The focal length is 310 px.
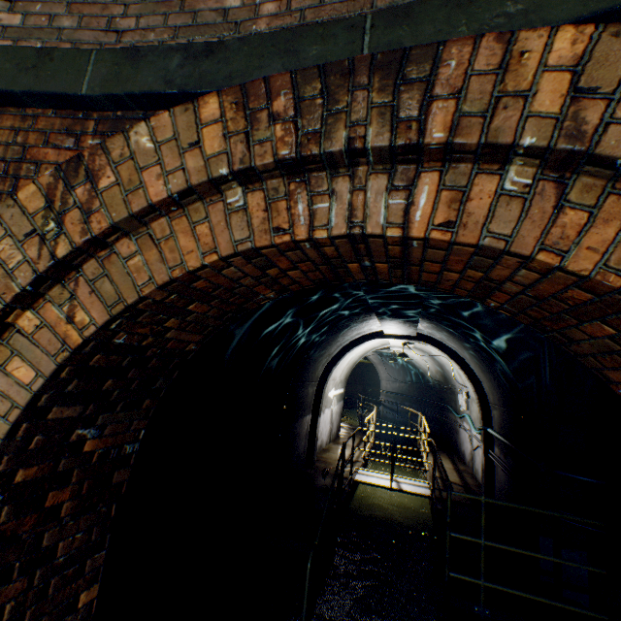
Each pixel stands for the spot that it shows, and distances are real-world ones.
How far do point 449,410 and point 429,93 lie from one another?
45.8 feet

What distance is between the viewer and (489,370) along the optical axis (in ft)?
20.7

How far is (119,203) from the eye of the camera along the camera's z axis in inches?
54.2

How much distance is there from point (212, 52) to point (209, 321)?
1406 millimetres

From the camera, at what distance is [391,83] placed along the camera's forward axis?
1.17 meters

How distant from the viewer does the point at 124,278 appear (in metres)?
1.46

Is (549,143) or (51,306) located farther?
(51,306)

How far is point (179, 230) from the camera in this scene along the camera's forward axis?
1.46 m

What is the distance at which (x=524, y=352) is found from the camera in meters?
4.84

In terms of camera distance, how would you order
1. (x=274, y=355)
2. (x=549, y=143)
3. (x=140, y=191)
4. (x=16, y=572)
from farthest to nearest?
1. (x=274, y=355)
2. (x=16, y=572)
3. (x=140, y=191)
4. (x=549, y=143)

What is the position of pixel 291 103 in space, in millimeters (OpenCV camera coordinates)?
(-78, -854, 1279)

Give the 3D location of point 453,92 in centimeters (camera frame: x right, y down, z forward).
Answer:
(50, -76, 109)

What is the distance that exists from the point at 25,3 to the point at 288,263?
221cm

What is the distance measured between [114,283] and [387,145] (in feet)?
4.40

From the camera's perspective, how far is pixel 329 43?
4.35ft

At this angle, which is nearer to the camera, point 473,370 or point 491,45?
point 491,45

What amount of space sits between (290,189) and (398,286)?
2775 millimetres

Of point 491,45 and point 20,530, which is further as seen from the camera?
point 20,530

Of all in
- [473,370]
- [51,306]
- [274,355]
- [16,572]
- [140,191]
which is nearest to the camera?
[140,191]

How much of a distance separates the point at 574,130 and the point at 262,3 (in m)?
1.64

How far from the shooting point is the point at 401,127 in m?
1.13

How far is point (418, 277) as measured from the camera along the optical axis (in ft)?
5.54

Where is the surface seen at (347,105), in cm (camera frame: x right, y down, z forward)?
(15, -80, 121)
